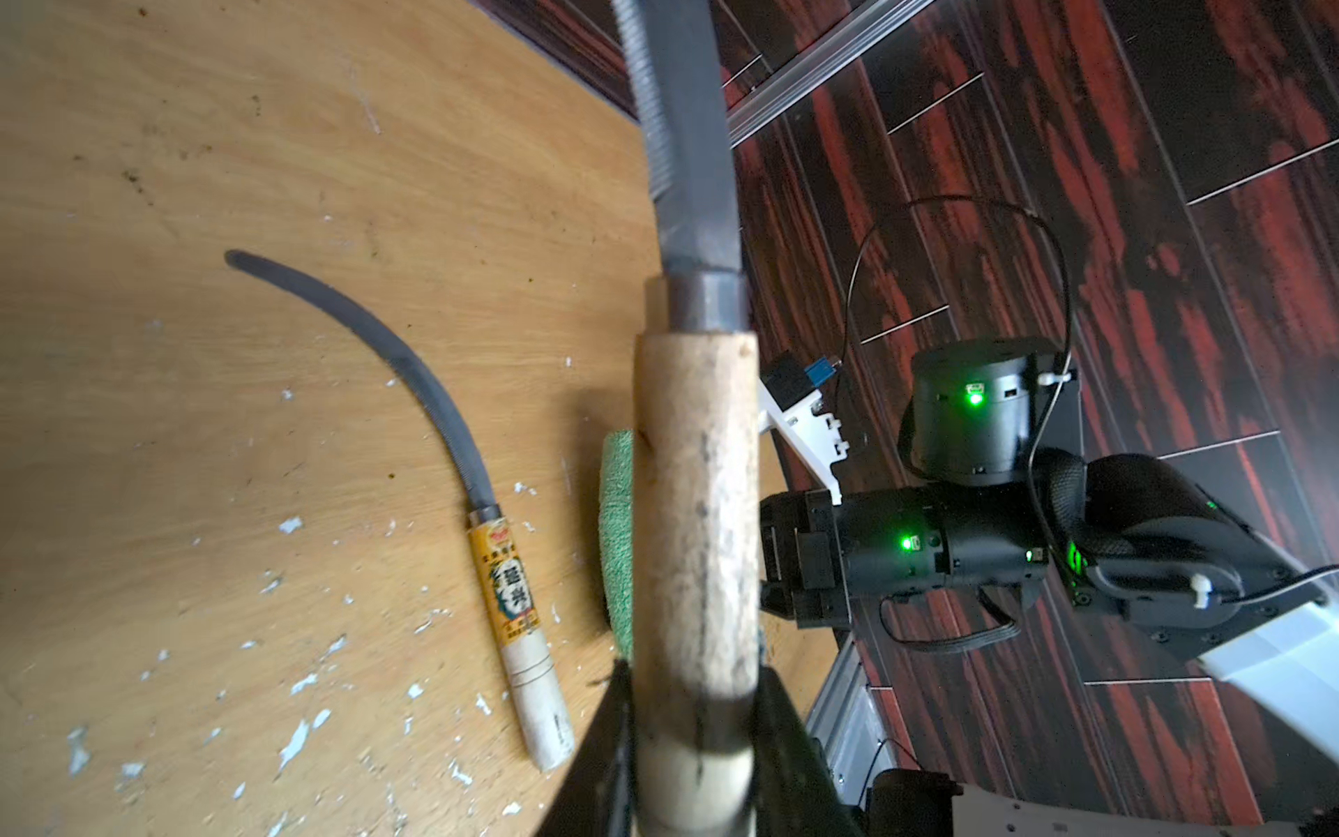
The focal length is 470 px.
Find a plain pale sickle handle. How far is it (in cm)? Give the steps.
Pixel: (704, 629)
Endpoints: (633, 584), (758, 584)
Size in pixels = 758 - 633 = 125 px
True size: about 1.8 cm
Depth = focal length * true size / size in pixels = 470 * 1.8 / 125 = 6.8 cm
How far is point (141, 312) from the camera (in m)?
0.185
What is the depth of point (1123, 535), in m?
0.214
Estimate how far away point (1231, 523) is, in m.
0.203
